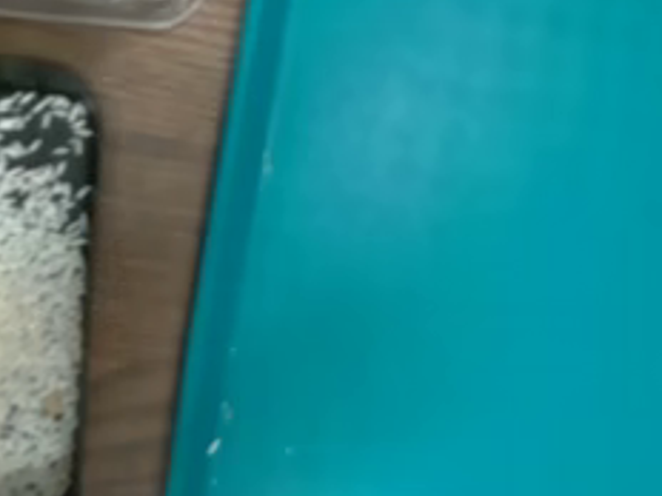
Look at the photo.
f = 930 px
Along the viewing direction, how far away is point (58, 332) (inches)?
14.4in

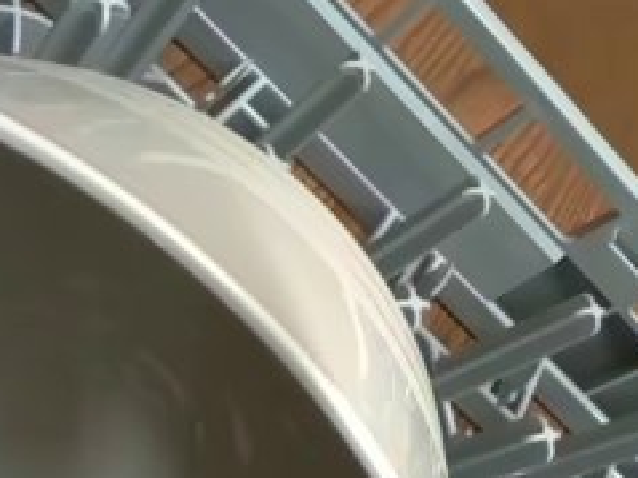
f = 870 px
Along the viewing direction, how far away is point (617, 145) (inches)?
17.9in

